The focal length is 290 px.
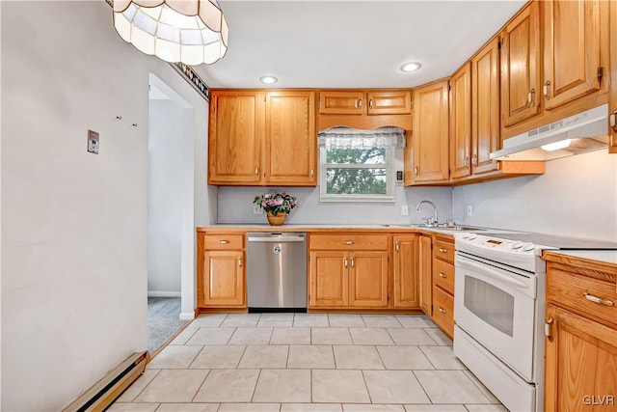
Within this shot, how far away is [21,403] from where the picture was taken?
1.13m

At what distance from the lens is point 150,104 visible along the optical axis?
3.52 m

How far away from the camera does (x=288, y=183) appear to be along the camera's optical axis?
3.23 m

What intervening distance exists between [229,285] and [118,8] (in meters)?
2.42

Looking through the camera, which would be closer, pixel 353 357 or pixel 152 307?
pixel 353 357

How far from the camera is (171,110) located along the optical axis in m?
3.54

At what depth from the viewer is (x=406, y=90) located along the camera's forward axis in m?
3.20

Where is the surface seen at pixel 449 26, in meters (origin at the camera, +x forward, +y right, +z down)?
(2.08, 1.01, -1.29)

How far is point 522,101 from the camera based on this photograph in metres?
1.90

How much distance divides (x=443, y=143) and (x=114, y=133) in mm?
2813

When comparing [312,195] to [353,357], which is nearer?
[353,357]

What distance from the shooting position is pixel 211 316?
9.52 feet

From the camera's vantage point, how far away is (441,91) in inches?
116

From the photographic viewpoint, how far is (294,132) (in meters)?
3.20

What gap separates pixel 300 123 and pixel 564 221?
242 cm

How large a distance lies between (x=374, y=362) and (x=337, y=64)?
246 centimetres

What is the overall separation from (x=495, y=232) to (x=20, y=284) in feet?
9.39

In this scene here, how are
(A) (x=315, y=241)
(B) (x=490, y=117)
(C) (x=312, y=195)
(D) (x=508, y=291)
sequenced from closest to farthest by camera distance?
(D) (x=508, y=291) < (B) (x=490, y=117) < (A) (x=315, y=241) < (C) (x=312, y=195)

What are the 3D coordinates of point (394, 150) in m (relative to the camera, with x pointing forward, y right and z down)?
(3.50, 1.04, -0.68)

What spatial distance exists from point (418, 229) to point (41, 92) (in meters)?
2.89

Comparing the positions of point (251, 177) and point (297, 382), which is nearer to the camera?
point (297, 382)

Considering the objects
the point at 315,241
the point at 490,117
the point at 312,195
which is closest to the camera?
the point at 490,117

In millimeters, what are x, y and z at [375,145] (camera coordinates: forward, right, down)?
(3391, 785, -712)
